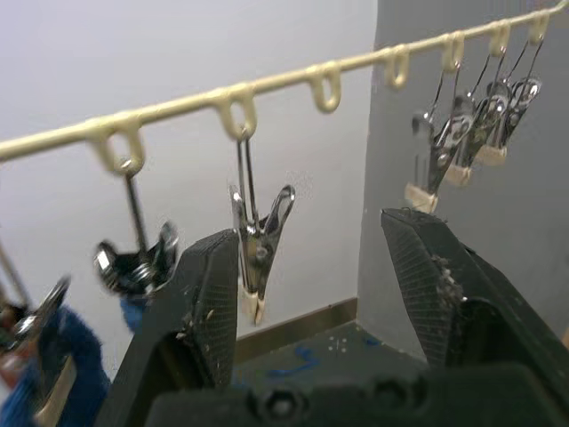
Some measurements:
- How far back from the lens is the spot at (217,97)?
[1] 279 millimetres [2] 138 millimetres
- 2
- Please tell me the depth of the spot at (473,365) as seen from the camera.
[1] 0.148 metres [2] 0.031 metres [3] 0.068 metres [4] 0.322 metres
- 3
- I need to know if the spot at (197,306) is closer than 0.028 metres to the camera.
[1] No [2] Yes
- 1
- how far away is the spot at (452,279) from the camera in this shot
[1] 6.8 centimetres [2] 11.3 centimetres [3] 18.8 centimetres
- 1
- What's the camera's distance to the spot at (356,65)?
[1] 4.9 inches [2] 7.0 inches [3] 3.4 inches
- 2
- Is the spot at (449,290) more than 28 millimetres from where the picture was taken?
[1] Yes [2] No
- 1
